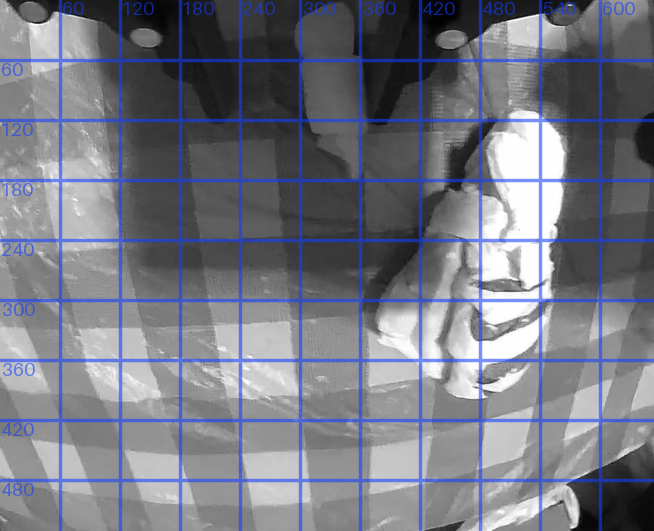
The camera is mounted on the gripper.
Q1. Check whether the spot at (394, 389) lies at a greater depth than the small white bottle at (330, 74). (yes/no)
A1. yes

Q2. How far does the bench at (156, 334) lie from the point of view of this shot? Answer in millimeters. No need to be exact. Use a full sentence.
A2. From the lens, the bench at (156, 334) is about 145 millimetres away.

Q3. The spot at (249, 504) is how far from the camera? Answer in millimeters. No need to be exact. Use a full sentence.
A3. From the viewpoint of this photo, the spot at (249, 504) is 173 millimetres away.

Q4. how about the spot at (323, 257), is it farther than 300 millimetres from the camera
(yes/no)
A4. no

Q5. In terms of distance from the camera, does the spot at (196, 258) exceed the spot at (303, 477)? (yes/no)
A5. no

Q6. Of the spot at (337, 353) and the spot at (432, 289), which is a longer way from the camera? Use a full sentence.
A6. Between the spot at (432, 289) and the spot at (337, 353), the one that lies farther from the camera is the spot at (337, 353).

